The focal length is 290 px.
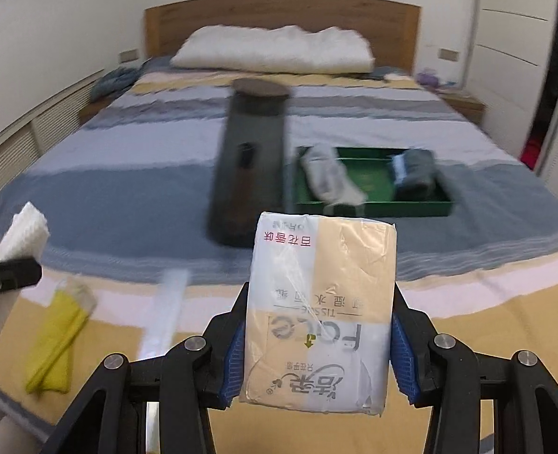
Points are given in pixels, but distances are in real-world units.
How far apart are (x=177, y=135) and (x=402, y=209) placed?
0.690 metres

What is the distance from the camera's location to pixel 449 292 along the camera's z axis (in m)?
0.431

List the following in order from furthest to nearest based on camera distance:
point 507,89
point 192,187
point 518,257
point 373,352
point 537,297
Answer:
point 507,89
point 192,187
point 518,257
point 537,297
point 373,352

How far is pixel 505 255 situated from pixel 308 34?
1475 mm

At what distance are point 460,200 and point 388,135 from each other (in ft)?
1.175

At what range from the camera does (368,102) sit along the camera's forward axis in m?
1.096

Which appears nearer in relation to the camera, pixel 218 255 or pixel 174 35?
pixel 218 255

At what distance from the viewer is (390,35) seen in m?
1.512

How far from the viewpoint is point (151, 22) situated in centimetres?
150.6

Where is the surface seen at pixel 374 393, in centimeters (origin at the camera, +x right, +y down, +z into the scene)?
(3.0, 5.7, 8.6)

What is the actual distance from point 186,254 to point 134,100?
106.2 centimetres

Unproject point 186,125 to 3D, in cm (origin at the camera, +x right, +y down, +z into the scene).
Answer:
(-31.6, -33.0, 92.2)

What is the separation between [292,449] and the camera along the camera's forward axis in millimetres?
282

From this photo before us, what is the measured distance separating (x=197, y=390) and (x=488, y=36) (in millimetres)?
2221

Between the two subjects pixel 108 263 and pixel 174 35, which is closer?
pixel 108 263

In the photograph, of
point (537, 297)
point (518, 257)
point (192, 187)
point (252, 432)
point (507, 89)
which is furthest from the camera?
point (507, 89)

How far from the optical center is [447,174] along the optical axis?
68.5cm

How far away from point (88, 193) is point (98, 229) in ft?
0.533

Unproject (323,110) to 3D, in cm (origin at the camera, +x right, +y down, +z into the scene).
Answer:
(15.4, -41.5, 100.6)

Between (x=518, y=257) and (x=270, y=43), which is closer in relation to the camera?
(x=518, y=257)

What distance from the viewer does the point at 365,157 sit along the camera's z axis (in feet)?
2.399

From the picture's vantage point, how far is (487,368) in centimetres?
6.3

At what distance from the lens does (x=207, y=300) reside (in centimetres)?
43.2
